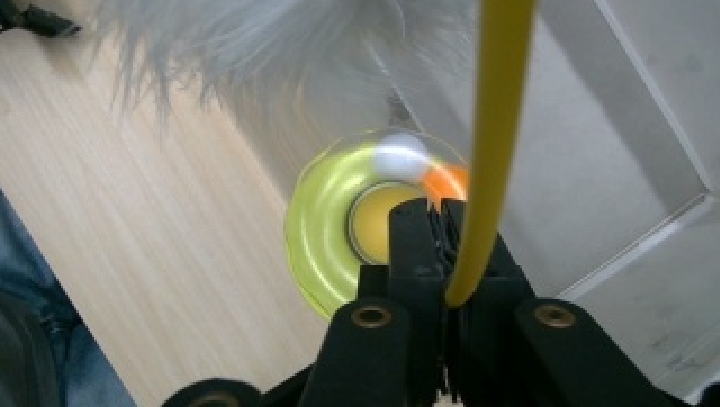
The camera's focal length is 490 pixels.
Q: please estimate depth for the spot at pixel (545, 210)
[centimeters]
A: 44.3
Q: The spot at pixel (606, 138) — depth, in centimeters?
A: 44.8
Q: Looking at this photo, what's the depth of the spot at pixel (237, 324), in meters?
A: 0.431
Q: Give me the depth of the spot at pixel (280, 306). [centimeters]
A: 43.3
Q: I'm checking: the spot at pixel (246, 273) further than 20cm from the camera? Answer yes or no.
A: Yes.
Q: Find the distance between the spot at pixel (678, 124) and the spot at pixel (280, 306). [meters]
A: 0.411
